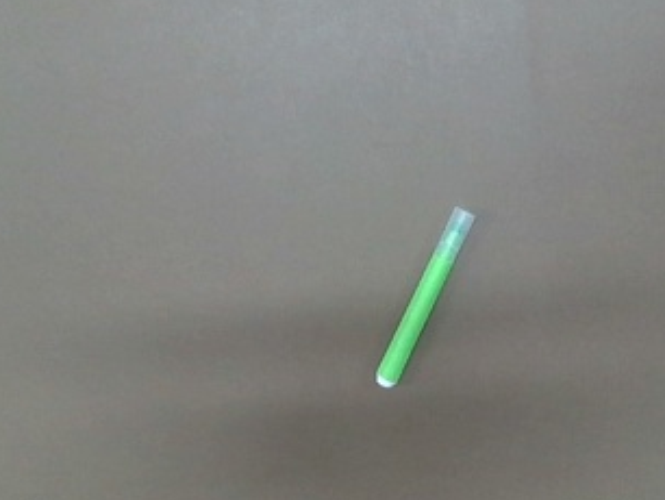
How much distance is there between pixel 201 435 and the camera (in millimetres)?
603

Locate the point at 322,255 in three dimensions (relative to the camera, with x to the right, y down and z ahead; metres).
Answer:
(-0.006, 0.003, 0.576)

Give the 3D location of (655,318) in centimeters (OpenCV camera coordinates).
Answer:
(22.2, 4.7, 57.0)

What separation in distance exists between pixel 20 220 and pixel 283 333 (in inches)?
7.70

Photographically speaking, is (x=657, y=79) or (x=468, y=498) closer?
(x=657, y=79)

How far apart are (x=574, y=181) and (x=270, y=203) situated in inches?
8.08

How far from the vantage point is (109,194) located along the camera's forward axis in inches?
22.77

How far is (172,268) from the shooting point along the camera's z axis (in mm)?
584

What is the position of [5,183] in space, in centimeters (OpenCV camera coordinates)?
(-22.2, -4.6, 58.1)

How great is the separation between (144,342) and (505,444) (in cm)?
26.1

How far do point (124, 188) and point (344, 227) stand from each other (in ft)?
0.496

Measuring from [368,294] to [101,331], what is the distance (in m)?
0.187

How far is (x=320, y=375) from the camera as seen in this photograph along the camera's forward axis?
1.938 feet

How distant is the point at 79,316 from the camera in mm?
594

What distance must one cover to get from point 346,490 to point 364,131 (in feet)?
0.828

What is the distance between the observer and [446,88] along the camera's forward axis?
1.811 ft

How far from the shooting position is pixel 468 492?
598 millimetres

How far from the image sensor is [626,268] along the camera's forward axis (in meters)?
0.565

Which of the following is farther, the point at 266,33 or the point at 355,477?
the point at 355,477

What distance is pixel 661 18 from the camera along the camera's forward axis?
0.536m

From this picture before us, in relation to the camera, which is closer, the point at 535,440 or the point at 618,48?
the point at 618,48
